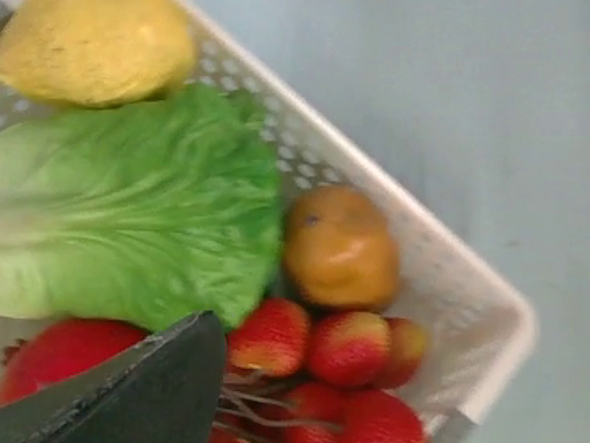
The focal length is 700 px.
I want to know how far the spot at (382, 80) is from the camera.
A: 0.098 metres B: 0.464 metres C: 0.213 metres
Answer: B: 0.464 metres
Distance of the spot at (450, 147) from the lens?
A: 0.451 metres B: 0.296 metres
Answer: A: 0.451 metres
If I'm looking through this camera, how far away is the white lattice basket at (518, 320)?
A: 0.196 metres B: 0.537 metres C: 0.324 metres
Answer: C: 0.324 metres
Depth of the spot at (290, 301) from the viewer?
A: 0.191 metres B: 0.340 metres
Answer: B: 0.340 metres
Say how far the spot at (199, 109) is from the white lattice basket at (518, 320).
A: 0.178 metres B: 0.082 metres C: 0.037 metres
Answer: A: 0.178 metres
